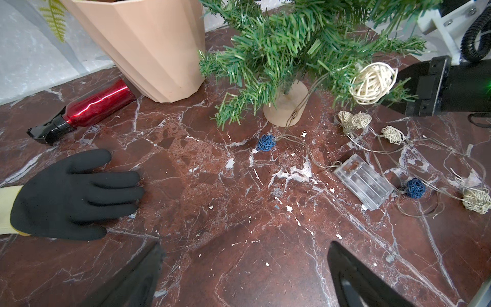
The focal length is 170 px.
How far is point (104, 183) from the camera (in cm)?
27.5
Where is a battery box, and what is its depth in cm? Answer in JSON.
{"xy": [364, 183], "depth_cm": 28.2}
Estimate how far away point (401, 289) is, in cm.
23.5
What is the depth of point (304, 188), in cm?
29.6
